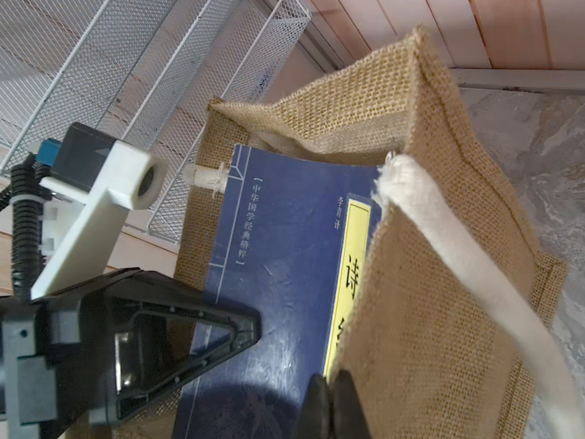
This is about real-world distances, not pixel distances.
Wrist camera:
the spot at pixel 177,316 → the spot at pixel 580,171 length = 0.324 m
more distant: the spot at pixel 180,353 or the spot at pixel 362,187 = The spot at pixel 180,353
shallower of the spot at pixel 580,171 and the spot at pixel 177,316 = The spot at pixel 177,316
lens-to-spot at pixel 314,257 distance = 0.173 m
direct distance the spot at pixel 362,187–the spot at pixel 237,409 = 0.122 m
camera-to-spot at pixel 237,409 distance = 0.177 m
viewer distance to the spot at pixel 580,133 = 0.265 m
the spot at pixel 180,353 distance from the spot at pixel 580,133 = 0.353 m
